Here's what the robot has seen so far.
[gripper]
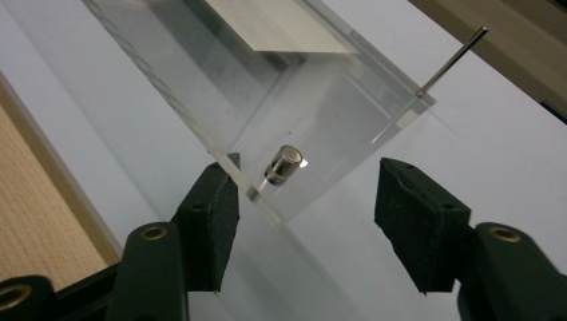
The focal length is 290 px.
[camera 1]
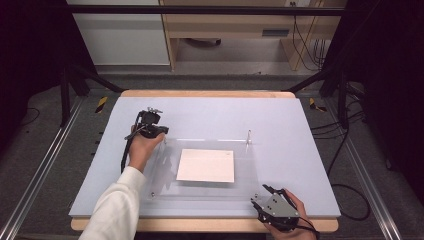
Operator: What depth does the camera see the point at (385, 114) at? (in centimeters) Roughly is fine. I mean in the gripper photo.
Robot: Depth: 22 cm.
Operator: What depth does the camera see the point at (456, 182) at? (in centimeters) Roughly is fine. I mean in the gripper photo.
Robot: Looks like 20 cm.
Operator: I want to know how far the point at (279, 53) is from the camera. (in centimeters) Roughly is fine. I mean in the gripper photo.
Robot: 22 cm or so.
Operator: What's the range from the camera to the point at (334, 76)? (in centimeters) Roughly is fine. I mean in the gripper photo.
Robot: 23 cm, roughly.
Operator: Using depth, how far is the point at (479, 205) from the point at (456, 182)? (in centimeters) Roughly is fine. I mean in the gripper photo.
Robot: I'd say 2 cm.
